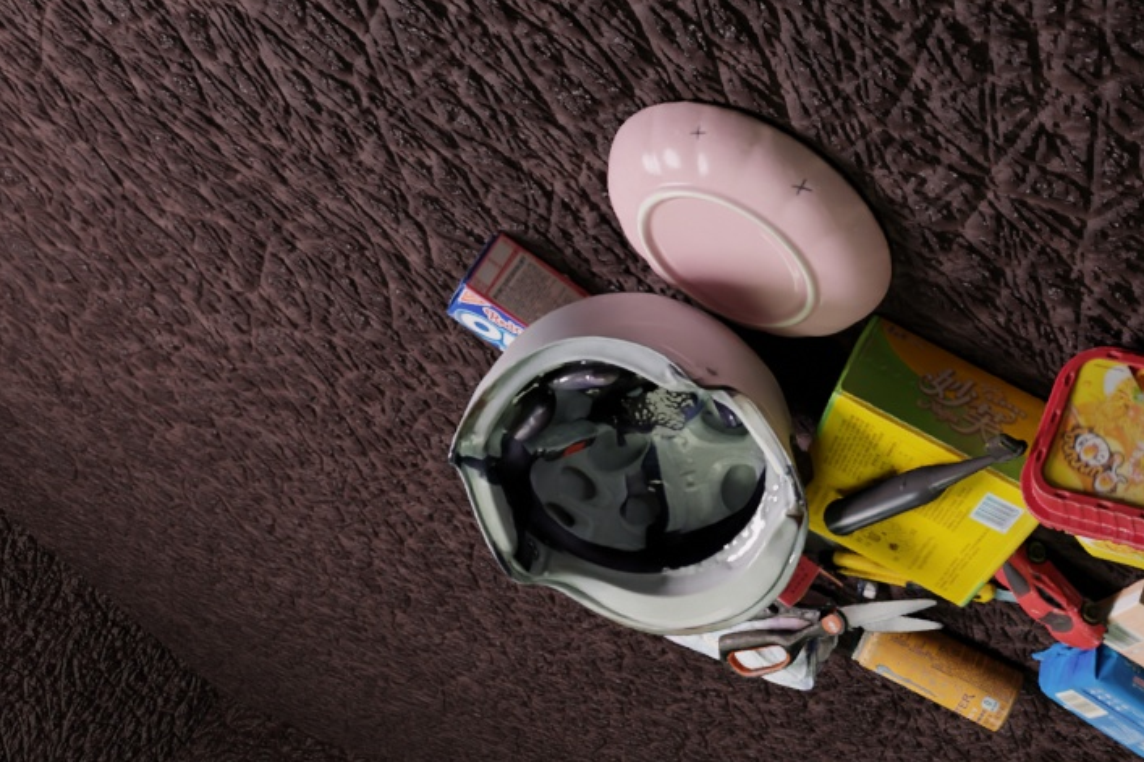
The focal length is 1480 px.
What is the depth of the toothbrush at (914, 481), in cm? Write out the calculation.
Edge pixels: (823, 524), (1025, 443)
Actual size across the view ≈ 13.7 cm
Size in pixels = √((1025 - 823)² + (524 - 443)²) = 218 px
Distance from the camera = focal length · actual size / size in pixels = 1480 · 13.7 / 218 = 93.0 cm
